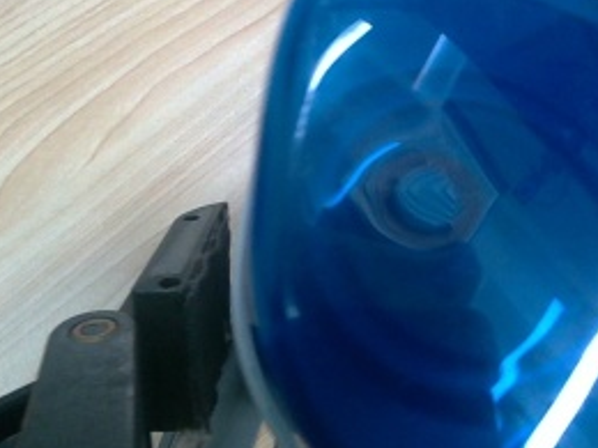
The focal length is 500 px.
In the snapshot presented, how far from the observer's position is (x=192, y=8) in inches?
9.42

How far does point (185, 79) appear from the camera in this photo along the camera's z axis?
0.744 ft

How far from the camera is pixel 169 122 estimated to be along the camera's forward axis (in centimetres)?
21.9

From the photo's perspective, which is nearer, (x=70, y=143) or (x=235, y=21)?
(x=70, y=143)

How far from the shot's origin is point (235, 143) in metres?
0.218

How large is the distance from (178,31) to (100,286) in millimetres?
124

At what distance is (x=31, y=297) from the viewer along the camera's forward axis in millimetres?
191

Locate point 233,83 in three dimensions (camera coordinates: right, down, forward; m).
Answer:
(-0.030, -0.064, 0.228)

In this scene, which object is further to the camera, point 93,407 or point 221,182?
point 221,182

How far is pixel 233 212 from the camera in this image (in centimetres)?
20.9

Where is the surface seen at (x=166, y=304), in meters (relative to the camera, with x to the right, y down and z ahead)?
(-0.021, 0.013, 0.079)

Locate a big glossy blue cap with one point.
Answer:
[477,219]

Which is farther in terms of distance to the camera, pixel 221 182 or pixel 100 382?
pixel 221 182

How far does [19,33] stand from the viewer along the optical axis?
22.7 cm

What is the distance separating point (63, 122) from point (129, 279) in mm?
77

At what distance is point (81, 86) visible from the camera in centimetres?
22.1

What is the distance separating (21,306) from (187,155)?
89 mm

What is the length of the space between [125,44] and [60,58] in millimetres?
29
